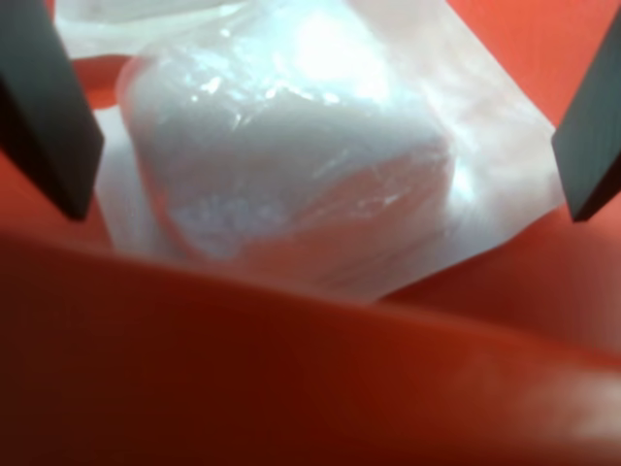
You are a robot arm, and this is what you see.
> Estimate the camera's range to the spot at pixel (x=487, y=102). (Unit: inches)
4.8
> What depth does the camera see the spot at pixel (x=207, y=197) at? (Unit: inches)
3.7
> Find the depth of the spot at pixel (x=562, y=200). (Unit: inches)
4.5
> Are the camera and the spot at pixel (x=172, y=224) separated by more than 2 inches? Write 1 for yes and 0 for no.
1
> Please estimate how far the spot at pixel (x=207, y=197) lies from the spot at pixel (x=426, y=170). (Unit: inches)
1.5
> Please estimate how far the spot at pixel (x=172, y=224) lies from the spot at pixel (x=487, y=102). (Unit: inches)
2.7
